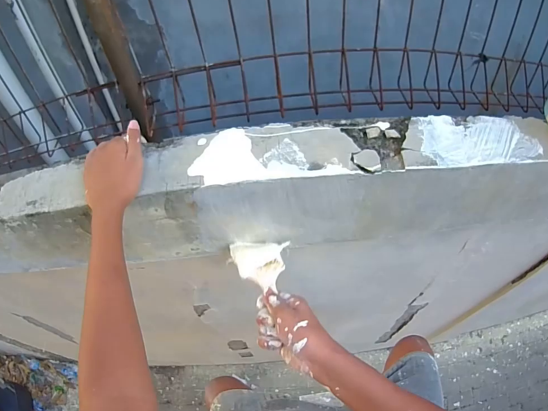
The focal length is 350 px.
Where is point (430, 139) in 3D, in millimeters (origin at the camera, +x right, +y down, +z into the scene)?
(228, -99, 462)

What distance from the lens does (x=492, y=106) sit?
0.767 meters

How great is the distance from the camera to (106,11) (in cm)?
56.9

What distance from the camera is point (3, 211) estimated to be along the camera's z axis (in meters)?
0.449

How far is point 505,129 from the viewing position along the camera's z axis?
460mm

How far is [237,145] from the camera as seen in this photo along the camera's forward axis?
483 millimetres

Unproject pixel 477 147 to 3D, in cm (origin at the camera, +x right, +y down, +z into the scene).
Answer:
(30.6, -9.2, 45.0)

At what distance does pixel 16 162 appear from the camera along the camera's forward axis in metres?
0.787

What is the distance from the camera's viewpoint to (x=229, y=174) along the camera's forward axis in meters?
0.480

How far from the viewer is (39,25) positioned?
34.72 inches

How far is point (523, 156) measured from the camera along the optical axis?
0.434m

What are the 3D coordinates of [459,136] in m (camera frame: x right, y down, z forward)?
(0.279, -0.108, 0.460)

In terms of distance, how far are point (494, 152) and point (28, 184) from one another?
0.746 metres
